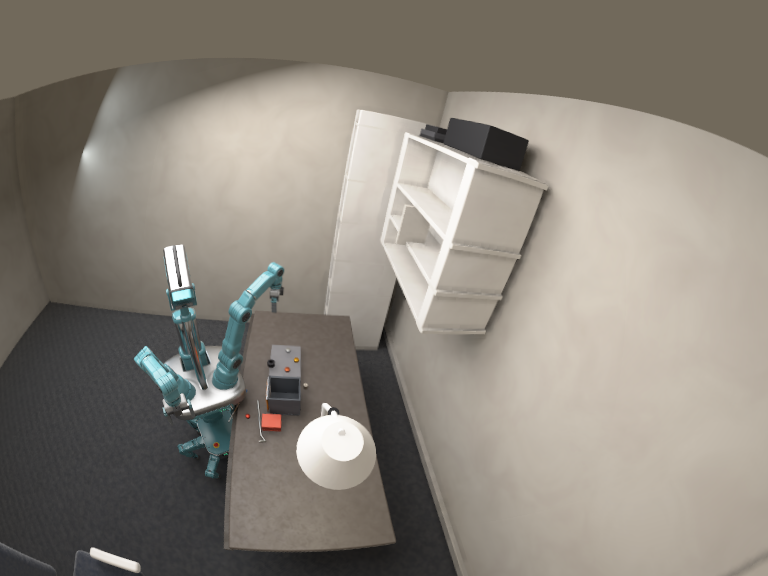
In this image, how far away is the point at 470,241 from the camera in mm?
1340

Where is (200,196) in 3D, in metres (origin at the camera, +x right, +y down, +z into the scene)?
(-1.677, -0.836, 2.389)

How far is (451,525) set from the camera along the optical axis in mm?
1755

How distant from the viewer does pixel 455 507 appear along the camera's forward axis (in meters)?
1.759

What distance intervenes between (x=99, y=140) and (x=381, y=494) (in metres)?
3.649

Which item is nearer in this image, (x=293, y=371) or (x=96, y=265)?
(x=293, y=371)

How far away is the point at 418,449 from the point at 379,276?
159.4 cm

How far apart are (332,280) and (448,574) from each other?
2.616 m

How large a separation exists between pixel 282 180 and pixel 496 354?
7.217ft

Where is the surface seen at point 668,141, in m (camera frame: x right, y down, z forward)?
(0.971, -0.500, 0.644)

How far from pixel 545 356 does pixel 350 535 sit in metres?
1.251

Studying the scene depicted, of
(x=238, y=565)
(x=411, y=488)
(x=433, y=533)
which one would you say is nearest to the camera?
(x=238, y=565)

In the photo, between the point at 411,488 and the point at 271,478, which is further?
the point at 411,488

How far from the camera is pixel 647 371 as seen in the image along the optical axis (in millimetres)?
744

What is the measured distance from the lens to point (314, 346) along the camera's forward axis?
7.179 ft

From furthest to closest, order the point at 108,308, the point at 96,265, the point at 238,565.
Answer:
the point at 108,308 → the point at 96,265 → the point at 238,565

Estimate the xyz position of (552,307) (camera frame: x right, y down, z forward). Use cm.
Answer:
(75.7, 8.8, 124.3)

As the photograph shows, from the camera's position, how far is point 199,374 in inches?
55.15

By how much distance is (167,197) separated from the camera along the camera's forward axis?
2300 millimetres

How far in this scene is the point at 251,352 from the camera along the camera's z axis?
78.16 inches

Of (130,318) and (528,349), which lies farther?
(130,318)

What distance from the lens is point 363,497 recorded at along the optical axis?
4.332ft

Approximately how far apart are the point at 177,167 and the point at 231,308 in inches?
71.21
